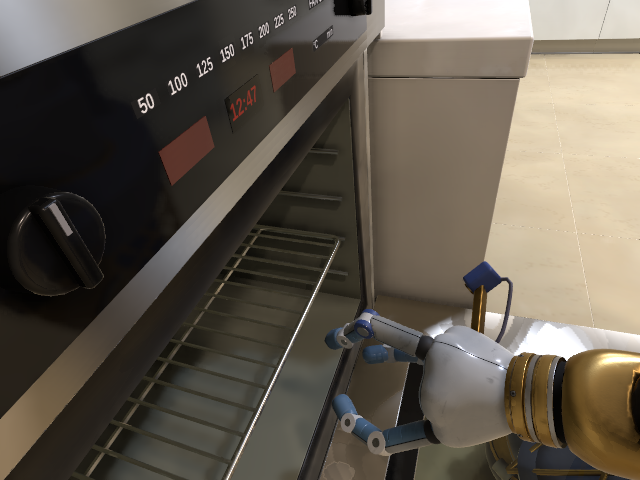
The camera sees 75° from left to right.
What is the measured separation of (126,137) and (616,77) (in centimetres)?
314.7

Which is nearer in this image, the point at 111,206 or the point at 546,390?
the point at 111,206

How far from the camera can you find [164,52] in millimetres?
155

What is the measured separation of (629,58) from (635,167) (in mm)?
1487

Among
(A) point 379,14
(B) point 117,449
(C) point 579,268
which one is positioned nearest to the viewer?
(A) point 379,14

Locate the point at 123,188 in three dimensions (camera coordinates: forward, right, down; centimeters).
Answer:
(14.5, -6.9, -1.8)

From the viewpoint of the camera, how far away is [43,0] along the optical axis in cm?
11.2

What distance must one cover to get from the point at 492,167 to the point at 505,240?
1037 mm

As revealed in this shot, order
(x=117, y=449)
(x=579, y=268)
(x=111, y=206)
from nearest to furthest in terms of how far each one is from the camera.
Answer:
(x=111, y=206)
(x=117, y=449)
(x=579, y=268)

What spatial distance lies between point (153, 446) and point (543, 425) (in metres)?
0.464

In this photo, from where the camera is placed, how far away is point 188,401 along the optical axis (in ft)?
1.873

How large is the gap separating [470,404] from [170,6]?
0.949ft

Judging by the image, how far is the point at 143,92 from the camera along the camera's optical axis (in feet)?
0.485

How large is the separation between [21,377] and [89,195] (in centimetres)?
5.7

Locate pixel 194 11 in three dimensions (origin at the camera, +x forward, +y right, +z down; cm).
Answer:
(16.8, -5.1, -9.2)

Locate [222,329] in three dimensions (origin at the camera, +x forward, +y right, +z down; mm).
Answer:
(664, -156, 143)

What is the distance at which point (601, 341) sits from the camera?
632 mm

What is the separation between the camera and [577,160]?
72.41 inches

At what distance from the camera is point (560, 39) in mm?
2834

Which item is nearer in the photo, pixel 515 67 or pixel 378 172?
pixel 515 67

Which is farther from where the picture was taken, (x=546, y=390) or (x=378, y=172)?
(x=378, y=172)

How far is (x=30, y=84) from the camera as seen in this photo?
0.110 meters

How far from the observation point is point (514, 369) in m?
0.283
